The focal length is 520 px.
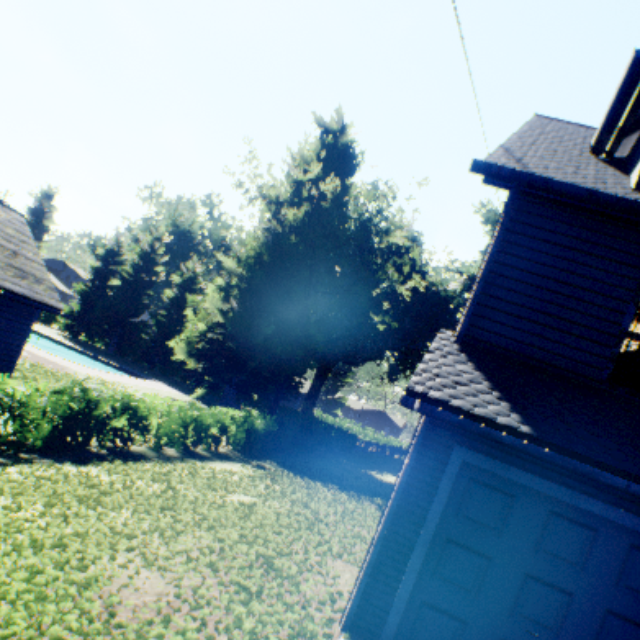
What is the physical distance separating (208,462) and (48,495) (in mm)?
10112

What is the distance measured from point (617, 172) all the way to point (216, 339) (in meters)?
32.5

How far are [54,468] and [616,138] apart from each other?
501 inches

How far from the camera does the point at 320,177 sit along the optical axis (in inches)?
1510

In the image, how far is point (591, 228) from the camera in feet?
24.6

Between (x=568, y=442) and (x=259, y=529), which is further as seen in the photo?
(x=259, y=529)

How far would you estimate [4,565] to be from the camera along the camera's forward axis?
20.3ft

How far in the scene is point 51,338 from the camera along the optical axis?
46673 millimetres

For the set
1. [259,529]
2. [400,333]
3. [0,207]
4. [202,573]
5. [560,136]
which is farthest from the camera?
[400,333]

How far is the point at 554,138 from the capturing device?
10.8 metres

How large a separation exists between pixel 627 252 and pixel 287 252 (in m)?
31.7

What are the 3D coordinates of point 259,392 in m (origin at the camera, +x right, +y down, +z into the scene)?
(-4.79, 5.94, 41.52)

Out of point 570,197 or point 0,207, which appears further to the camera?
point 0,207

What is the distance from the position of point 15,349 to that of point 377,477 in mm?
22847

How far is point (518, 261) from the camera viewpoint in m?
7.63

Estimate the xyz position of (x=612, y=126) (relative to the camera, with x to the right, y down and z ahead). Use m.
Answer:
(4.82, -3.11, 8.87)

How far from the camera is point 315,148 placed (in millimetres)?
42112

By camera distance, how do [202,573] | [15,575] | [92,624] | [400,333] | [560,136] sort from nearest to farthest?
1. [92,624]
2. [15,575]
3. [202,573]
4. [560,136]
5. [400,333]

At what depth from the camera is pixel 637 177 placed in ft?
25.3

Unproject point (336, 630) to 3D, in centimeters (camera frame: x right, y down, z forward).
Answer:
(23, 431, 678)

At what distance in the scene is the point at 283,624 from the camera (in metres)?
6.42

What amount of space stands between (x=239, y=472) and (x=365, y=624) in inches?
460

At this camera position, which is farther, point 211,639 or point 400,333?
point 400,333
